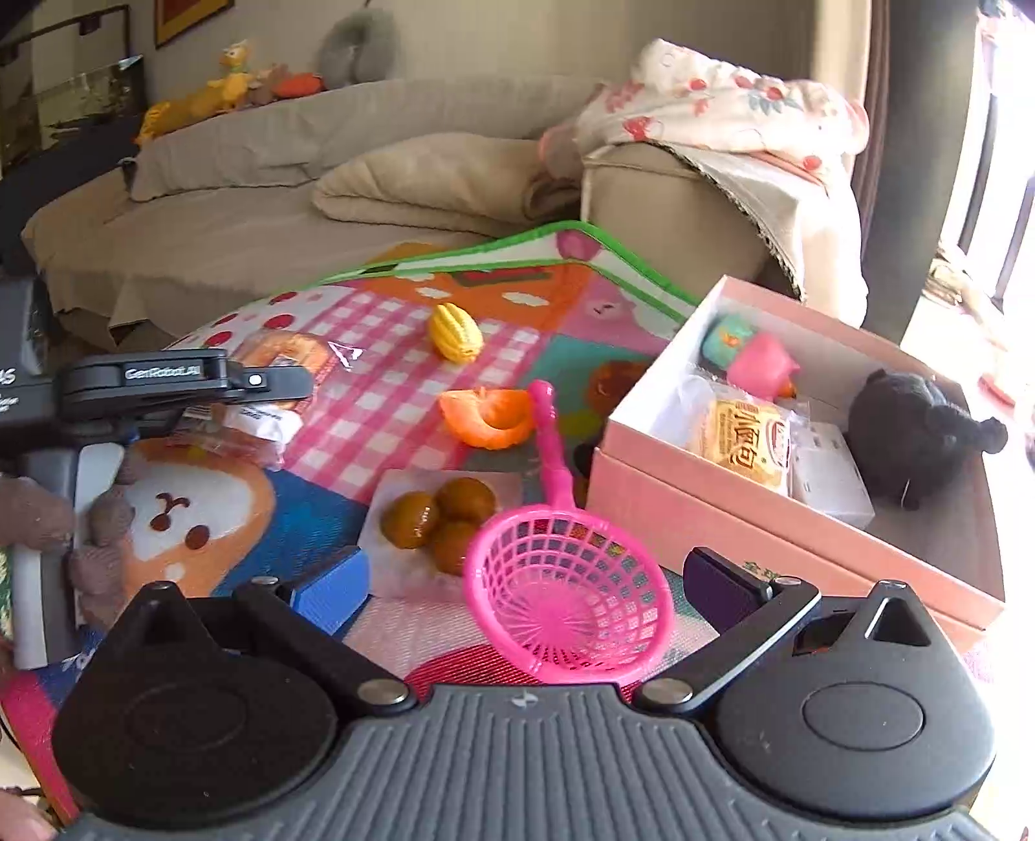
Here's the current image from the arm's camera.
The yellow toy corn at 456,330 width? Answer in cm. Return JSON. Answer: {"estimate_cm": 3.4}
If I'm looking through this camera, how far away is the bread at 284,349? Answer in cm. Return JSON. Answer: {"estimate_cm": 26.5}
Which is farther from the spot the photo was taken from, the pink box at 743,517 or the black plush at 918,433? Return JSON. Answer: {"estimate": "black plush"}
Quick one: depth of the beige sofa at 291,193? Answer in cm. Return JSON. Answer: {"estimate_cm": 106.3}
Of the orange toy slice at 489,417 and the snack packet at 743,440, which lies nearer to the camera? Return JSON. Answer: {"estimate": "snack packet"}
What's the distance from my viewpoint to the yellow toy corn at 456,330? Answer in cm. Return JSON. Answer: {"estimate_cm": 32.0}
